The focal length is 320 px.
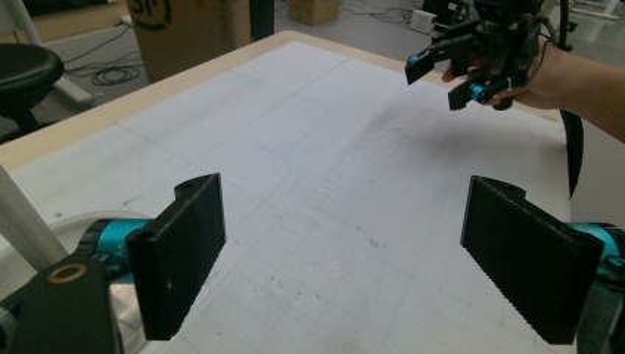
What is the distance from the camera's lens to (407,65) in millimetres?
378

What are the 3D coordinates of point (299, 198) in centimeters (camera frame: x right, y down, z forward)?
(-1.3, 2.2, 32.5)

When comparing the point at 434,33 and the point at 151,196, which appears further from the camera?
the point at 434,33

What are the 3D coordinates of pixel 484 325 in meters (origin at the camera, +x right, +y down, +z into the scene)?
(0.130, 0.113, 0.242)

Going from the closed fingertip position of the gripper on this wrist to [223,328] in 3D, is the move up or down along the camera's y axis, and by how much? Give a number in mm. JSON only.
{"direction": "down", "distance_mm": 99}

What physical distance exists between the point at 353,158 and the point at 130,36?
2.415 meters

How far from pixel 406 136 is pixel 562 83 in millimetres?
178

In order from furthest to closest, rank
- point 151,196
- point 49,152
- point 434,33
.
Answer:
1. point 434,33
2. point 49,152
3. point 151,196

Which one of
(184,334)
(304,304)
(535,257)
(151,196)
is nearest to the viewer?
(535,257)

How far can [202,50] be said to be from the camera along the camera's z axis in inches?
60.57

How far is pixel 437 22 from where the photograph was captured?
9.405 ft

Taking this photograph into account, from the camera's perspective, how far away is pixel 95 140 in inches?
14.30

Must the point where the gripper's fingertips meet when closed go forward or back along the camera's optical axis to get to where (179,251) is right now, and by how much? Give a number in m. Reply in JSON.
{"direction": "back", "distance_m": 0.040}

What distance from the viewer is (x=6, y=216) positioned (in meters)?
0.176

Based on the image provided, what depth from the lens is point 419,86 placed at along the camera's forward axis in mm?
549

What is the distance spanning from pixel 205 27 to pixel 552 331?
1662 millimetres

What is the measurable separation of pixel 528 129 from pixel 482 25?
0.657 feet

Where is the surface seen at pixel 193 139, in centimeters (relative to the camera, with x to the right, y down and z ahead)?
(-14.2, -4.5, 38.1)

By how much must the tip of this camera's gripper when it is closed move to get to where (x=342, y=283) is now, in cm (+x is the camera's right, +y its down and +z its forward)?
(1.4, 7.9, 14.4)

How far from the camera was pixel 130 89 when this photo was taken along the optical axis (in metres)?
1.665

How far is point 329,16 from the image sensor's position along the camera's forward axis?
2862mm

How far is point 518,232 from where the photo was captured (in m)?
0.078

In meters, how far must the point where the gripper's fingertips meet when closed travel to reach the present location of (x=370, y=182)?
0.245

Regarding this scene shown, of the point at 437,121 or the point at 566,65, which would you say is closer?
the point at 566,65

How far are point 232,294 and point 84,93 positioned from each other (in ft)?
5.388

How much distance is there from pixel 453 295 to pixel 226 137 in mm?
293

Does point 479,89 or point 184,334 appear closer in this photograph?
point 184,334
